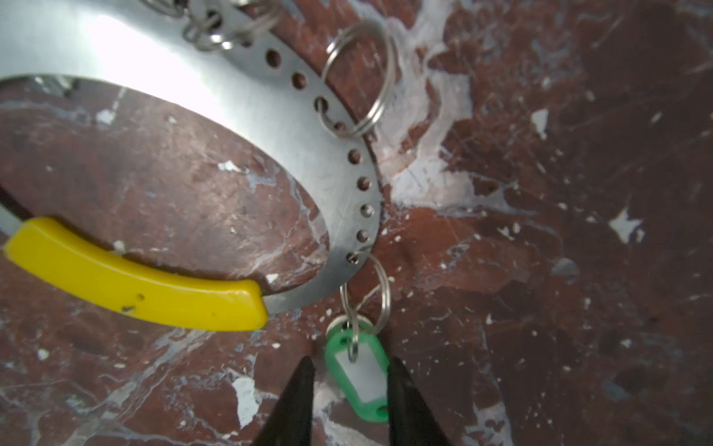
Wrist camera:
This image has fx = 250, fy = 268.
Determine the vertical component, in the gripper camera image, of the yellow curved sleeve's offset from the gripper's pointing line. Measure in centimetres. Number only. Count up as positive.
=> +2.8
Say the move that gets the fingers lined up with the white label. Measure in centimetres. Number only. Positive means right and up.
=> [+0.8, -0.2]
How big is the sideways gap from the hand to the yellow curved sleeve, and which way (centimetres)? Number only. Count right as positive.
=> -6.4
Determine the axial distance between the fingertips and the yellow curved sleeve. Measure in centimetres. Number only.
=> 0.6
